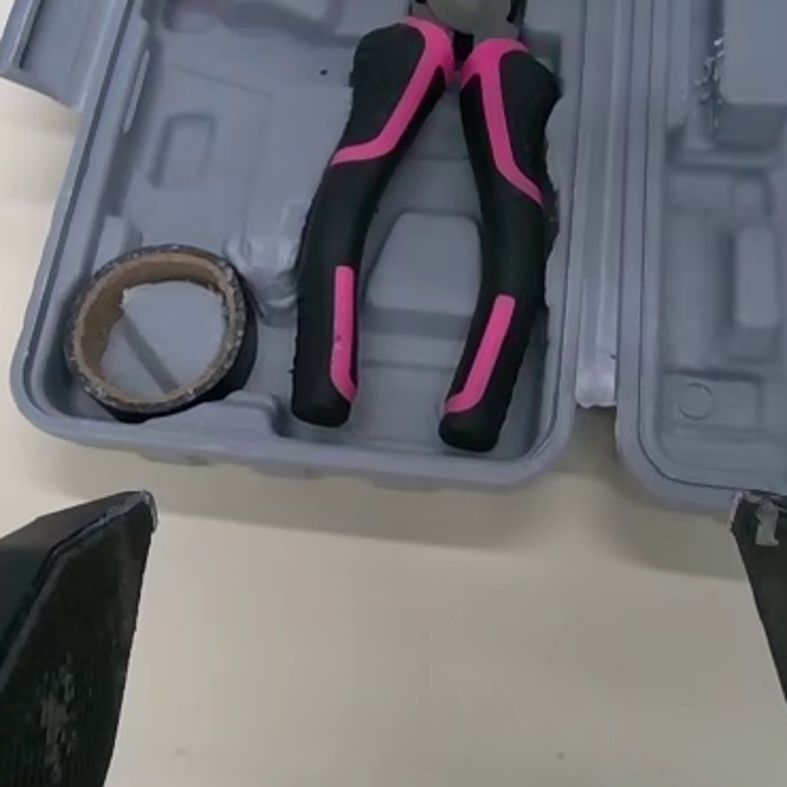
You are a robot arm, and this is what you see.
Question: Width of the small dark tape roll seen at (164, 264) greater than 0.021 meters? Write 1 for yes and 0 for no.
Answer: 1

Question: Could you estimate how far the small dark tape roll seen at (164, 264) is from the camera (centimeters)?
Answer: 19.3

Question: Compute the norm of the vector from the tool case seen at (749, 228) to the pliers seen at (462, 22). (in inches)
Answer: 3.3

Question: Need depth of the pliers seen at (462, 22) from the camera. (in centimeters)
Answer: 20.2

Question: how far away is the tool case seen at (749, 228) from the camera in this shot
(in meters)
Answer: 0.185

